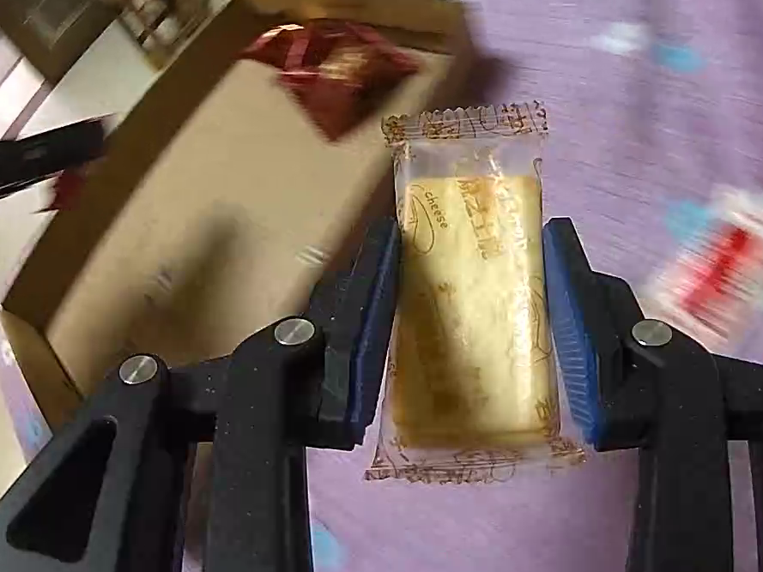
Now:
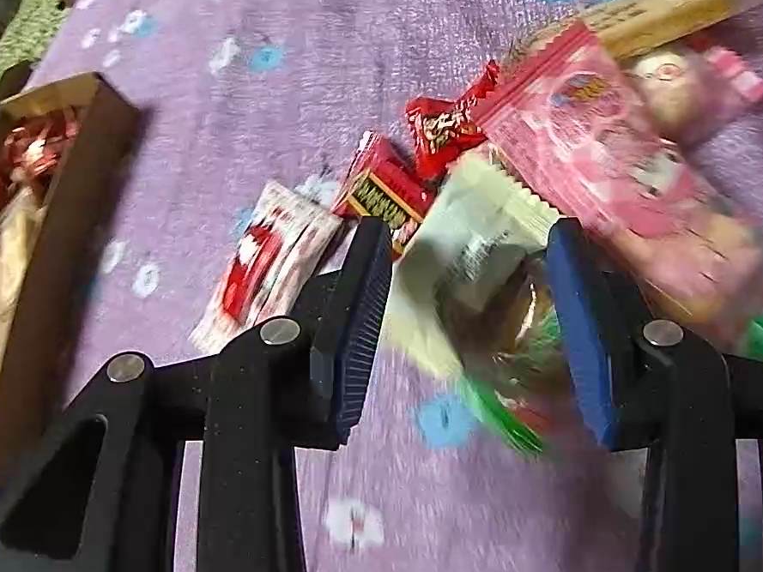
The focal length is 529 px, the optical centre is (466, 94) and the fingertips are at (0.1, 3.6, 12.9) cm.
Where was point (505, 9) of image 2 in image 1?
out of view
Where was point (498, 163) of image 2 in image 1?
out of view
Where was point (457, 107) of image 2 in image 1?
out of view
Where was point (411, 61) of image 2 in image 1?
out of view
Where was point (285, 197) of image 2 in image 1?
[743, 201]
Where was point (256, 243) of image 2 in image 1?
[729, 238]
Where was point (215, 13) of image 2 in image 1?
out of view
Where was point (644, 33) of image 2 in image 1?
out of view
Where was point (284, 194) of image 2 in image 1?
[741, 198]
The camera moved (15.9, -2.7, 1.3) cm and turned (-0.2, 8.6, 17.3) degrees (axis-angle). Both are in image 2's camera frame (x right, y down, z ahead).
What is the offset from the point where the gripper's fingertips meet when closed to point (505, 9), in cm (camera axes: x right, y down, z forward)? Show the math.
In image 1: out of view, so can't triangulate
Depth ≈ 20.7 cm
Right of the camera = (x - centre x) · depth / focal length = (505 - 466) · 20.7 / 529 = 1.5 cm
Down from the camera = (y - centre y) · depth / focal length = (9 - 94) · 20.7 / 529 = -3.3 cm
Offset = (right, down, depth) - fingertips = (1.5, -3.3, 20.7) - (0.1, 3.6, 12.9) = (1.4, -6.9, 7.8) cm
Between the fingers? no
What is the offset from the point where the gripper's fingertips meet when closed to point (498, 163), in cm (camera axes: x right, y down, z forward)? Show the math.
In image 1: out of view, so can't triangulate
Depth ≈ 13.7 cm
Right of the camera = (x - centre x) · depth / focal length = (498 - 466) · 13.7 / 529 = 0.8 cm
Down from the camera = (y - centre y) · depth / focal length = (163 - 94) · 13.7 / 529 = 1.8 cm
Offset = (right, down, depth) - fingertips = (0.8, 1.8, 13.7) - (0.1, 3.6, 12.9) = (0.7, -1.8, 0.8) cm
Between the fingers? maybe
